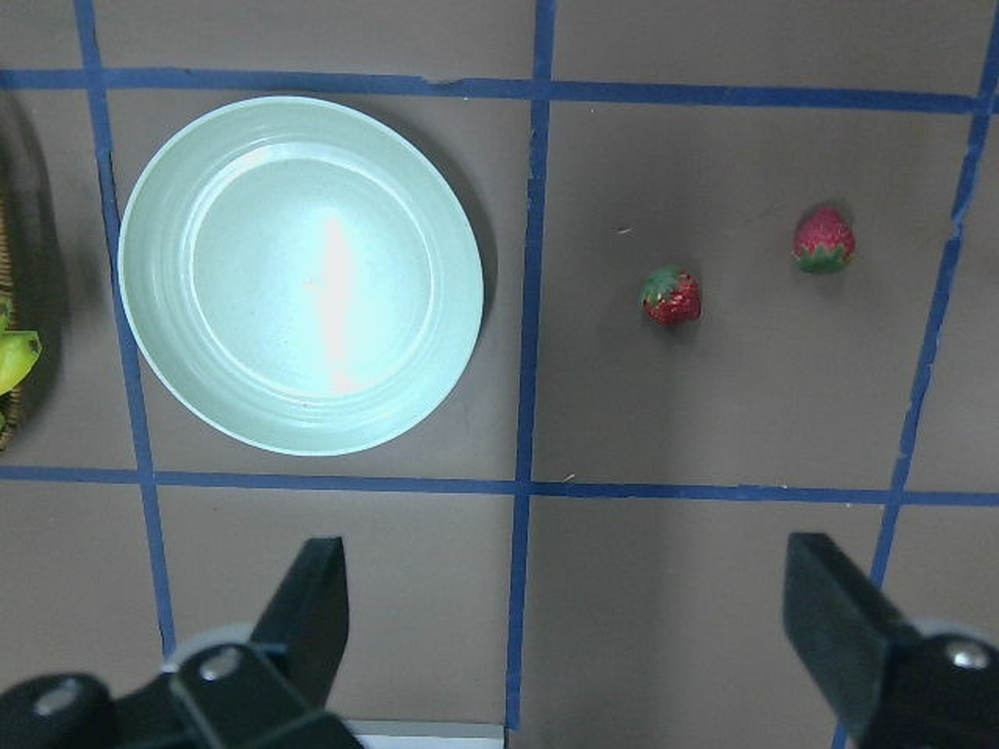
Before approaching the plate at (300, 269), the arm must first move 13.8cm left and 4.3cm up.
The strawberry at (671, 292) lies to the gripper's right.
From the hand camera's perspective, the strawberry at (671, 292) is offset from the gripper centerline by 3.1cm up.
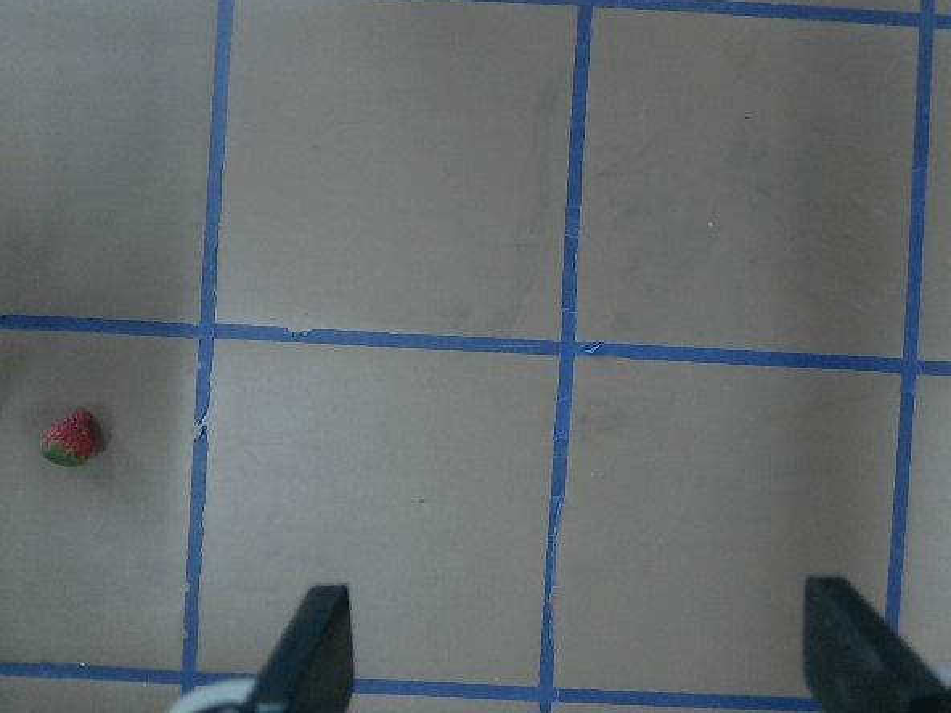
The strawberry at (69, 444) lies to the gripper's left.
